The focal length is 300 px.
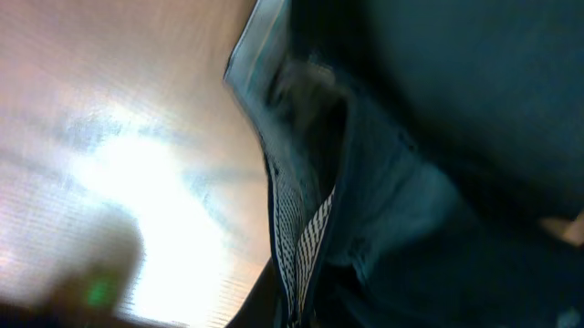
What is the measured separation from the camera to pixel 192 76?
9.34 inches

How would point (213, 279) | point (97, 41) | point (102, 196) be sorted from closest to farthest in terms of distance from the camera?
point (97, 41), point (102, 196), point (213, 279)

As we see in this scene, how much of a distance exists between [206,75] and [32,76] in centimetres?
11.9

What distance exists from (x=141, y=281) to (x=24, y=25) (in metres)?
0.221

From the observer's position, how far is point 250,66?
0.247 meters

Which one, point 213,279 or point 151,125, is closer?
point 151,125

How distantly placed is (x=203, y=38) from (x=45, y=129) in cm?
13.6

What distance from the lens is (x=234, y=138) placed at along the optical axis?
0.858ft

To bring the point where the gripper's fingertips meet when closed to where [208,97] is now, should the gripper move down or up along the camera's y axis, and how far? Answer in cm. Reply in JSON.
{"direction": "up", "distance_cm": 9.0}

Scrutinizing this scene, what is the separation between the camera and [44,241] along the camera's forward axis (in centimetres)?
24.0

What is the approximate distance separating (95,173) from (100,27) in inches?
4.36

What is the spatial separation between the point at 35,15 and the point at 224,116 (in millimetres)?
141

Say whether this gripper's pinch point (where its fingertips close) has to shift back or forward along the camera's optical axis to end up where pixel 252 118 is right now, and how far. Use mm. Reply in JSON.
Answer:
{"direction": "forward", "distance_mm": 166}

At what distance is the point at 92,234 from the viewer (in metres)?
0.249

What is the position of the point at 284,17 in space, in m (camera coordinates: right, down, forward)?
(-0.009, -0.120, 0.240)

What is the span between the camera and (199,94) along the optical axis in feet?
0.796

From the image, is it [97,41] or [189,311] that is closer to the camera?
[97,41]

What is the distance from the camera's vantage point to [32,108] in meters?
0.212

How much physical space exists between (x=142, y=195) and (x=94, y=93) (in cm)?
8.9

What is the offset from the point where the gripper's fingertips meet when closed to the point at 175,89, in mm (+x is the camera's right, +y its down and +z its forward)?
(-95, -94, 141)

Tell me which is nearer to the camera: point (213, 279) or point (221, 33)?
point (221, 33)

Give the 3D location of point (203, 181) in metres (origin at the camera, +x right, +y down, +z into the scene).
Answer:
(-0.081, 0.015, 0.265)

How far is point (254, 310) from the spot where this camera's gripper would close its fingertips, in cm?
3.6

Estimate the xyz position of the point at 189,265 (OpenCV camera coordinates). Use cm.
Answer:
(-10.2, 9.8, 28.5)

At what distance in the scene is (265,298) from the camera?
0.064m

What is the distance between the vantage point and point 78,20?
20.5 cm

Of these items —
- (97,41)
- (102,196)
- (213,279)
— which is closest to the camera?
(97,41)
